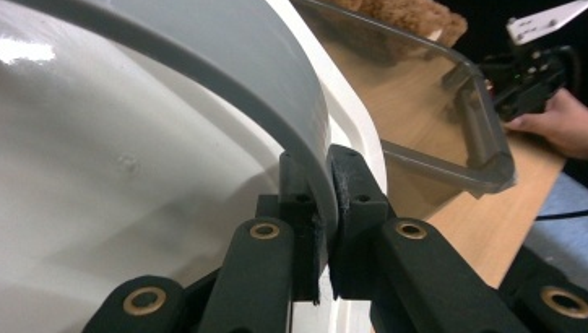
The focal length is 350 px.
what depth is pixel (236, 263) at 0.062 m
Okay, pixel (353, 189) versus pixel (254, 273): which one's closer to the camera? Pixel (254, 273)
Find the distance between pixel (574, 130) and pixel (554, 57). 0.096 m
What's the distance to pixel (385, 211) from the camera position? 0.079 m
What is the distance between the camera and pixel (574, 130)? 0.441 m
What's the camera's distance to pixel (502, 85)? 0.467 m
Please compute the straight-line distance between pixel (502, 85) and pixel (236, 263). 0.510 m
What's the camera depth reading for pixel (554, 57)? 0.416 m
